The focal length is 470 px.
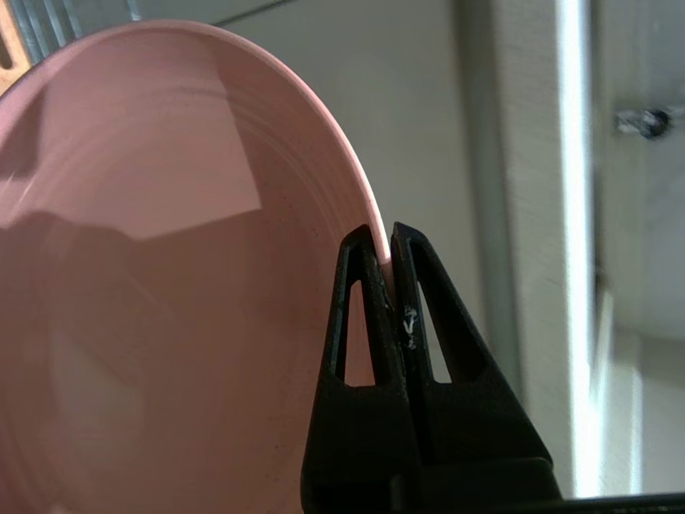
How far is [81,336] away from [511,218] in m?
0.284

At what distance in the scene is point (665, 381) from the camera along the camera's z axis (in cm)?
76.2

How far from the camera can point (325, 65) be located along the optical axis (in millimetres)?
391

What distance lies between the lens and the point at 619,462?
0.606 m

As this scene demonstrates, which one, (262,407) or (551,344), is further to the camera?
(551,344)

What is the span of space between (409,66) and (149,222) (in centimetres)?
24.7

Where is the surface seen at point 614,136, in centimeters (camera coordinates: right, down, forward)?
(46.2, -20.5, 77.4)

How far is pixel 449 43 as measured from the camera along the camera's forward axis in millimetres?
328

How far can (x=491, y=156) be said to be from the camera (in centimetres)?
34.0

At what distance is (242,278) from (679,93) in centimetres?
87.8

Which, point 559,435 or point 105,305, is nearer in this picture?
point 105,305

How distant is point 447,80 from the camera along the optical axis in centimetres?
33.8

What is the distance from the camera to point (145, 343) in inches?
7.23

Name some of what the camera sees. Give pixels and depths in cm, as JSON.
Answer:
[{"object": "pale-pink plate", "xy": [113, 285], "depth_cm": 18.7}]

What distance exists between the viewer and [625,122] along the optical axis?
77.9 cm

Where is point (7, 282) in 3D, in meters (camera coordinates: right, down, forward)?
(-0.132, 0.010, 0.185)

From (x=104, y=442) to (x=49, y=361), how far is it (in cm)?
4.0

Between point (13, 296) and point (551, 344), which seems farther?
point (551, 344)
